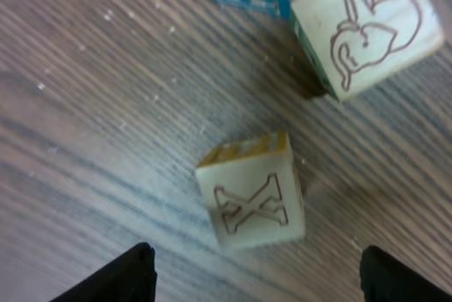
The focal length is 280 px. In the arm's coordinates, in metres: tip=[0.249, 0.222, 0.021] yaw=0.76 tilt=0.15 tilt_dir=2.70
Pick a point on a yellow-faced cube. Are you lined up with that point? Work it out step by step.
Yellow-faced cube: at (246, 175)
Where the gripper would land: (267, 215)
Error right in the image ≈ -0.006 m
Error up in the image ≈ 0.029 m
Image right, in the arm's axes = (cos(yaw), sin(yaw)) = (cos(0.76), sin(0.76)) = (0.725, 0.689)
Image up, in the arm's axes = (-sin(yaw), cos(yaw)) = (-0.689, 0.725)
Move = error right · image right + error up · image up = -0.006 · (0.725, 0.689) + 0.029 · (-0.689, 0.725) = (-0.024, 0.017) m
Target = tip + move = (0.249, 0.222) + (-0.024, 0.017) = (0.225, 0.239) m
Distance to move = √((-0.024)² + 0.017²) = 0.029 m
Lined up (within 0.02 m)? 0.029 ≥ 0.02, so no
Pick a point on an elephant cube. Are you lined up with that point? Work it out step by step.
Elephant cube: at (366, 37)
Where the gripper would land: (267, 215)
Error right in the image ≈ 0.026 m
Error up in the image ≈ 0.069 m
Image right, in the arm's axes = (cos(yaw), sin(yaw)) = (cos(0.76), sin(0.76)) = (0.725, 0.689)
Image up, in the arm's axes = (-sin(yaw), cos(yaw)) = (-0.689, 0.725)
Move = error right · image right + error up · image up = 0.026 · (0.725, 0.689) + 0.069 · (-0.689, 0.725) = (-0.029, 0.068) m
Target = tip + move = (0.249, 0.222) + (-0.029, 0.068) = (0.220, 0.290) m
Distance to move = √((-0.029)² + 0.068²) = 0.074 m
Lined up (within 0.02 m)? 0.074 ≥ 0.02, so no
